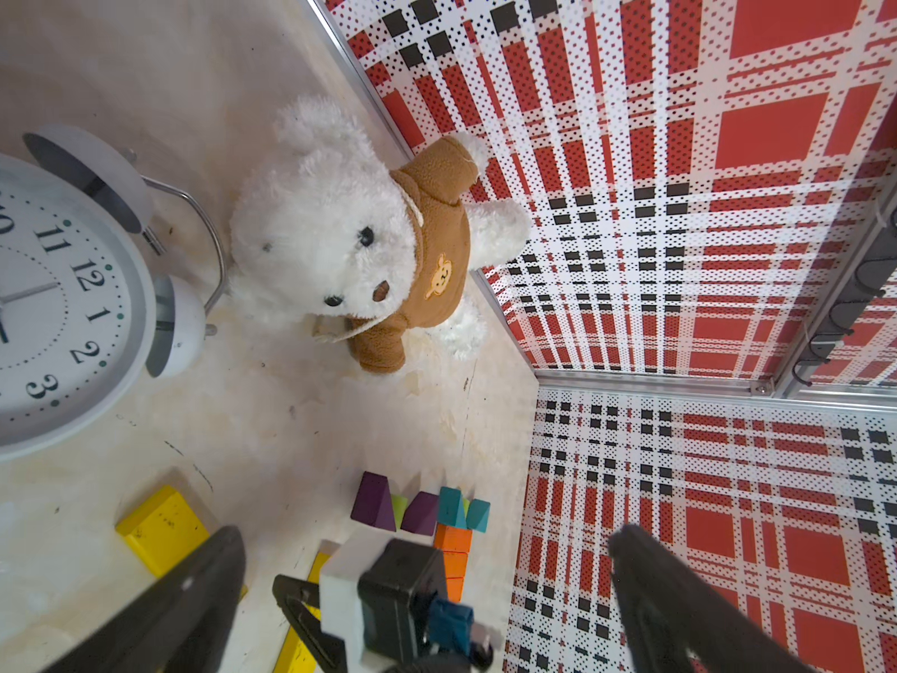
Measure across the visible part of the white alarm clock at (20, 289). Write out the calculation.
Actual span: about 9.7 cm
Edges: (20, 161), (20, 453)
Apparent span = 453 - 161 = 292 px
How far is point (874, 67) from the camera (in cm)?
28.8
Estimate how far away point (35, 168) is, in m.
0.138
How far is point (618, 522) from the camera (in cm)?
76.0
